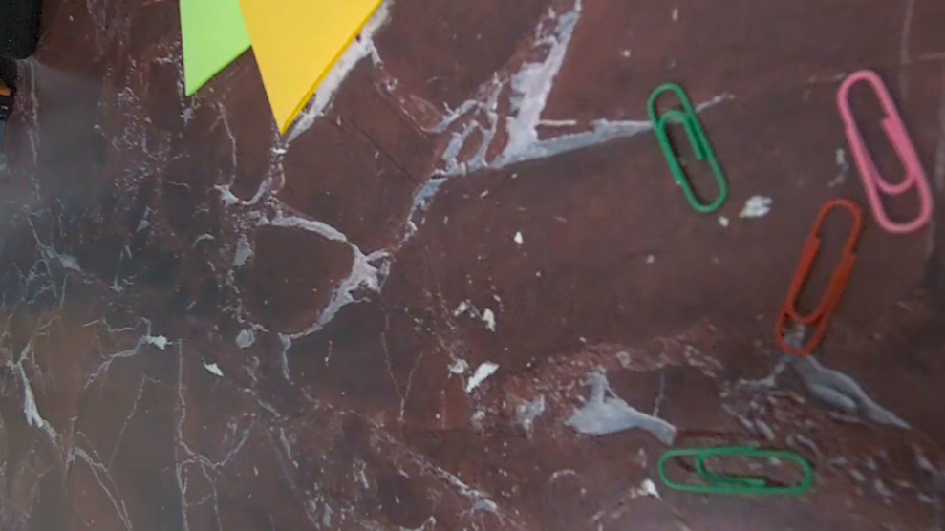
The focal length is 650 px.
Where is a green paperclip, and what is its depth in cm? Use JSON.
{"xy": [715, 482], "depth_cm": 13.2}
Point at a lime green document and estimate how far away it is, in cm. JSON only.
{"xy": [218, 40], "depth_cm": 26.7}
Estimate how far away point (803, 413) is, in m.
0.121
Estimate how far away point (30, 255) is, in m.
0.433
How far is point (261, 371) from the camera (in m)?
0.245
